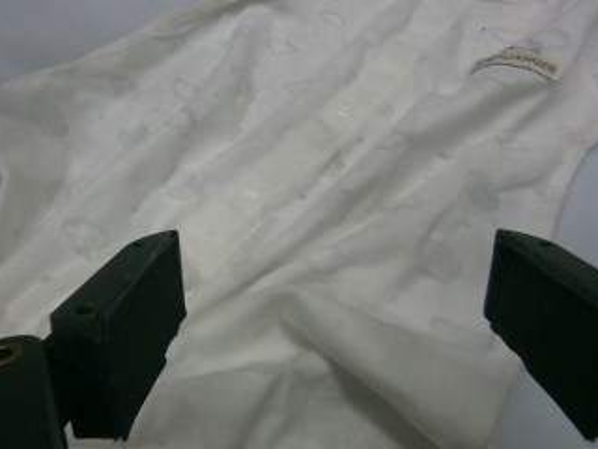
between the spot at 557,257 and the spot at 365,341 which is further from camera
the spot at 365,341
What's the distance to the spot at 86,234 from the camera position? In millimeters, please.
162 mm
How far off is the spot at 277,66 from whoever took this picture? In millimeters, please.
215 mm
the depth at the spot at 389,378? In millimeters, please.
133 mm
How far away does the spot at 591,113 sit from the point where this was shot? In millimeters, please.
196 mm
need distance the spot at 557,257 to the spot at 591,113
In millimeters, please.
160 mm
